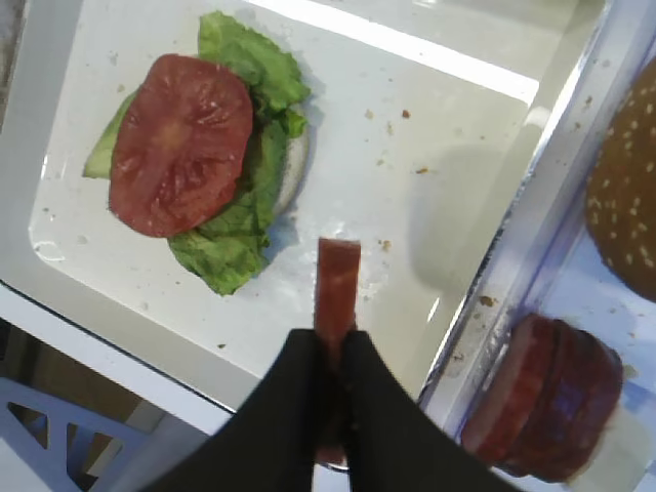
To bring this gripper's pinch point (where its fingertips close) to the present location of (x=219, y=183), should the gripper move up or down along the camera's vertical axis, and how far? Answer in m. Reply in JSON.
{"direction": "up", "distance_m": 0.053}

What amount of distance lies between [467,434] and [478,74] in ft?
0.50

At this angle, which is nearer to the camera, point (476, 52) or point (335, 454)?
point (335, 454)

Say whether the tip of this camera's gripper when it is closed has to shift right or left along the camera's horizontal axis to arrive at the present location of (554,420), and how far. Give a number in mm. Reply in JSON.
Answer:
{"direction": "right", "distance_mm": 78}

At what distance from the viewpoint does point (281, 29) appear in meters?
0.24

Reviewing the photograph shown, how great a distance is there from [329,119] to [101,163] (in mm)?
111

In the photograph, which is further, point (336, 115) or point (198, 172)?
point (336, 115)

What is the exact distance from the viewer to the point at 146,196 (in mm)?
223

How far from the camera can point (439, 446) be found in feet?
0.24

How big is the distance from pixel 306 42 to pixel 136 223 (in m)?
0.12

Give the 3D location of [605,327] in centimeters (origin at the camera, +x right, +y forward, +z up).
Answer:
(12.2, 22.4, -4.3)

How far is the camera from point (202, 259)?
0.778 feet

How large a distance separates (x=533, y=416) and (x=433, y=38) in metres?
0.16

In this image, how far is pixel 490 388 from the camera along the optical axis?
0.20m

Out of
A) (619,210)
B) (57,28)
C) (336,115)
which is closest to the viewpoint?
(619,210)

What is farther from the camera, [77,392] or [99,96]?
[77,392]

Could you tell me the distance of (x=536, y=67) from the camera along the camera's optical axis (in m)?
0.21

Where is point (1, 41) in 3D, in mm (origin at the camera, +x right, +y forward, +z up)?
(-179, 274, 103)

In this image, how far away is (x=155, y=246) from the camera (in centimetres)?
28.0

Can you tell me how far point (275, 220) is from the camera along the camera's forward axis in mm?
257

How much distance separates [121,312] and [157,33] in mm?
153

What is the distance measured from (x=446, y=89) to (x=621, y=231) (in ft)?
0.34

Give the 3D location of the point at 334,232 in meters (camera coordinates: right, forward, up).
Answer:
(0.002, 0.249, -0.001)

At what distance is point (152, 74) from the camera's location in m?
0.23

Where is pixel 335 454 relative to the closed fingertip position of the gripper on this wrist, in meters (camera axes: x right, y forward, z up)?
(0.001, -0.022, -0.011)

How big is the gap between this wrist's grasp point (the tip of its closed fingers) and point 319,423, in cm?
3.4

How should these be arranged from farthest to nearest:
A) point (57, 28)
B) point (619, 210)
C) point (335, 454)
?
1. point (57, 28)
2. point (619, 210)
3. point (335, 454)
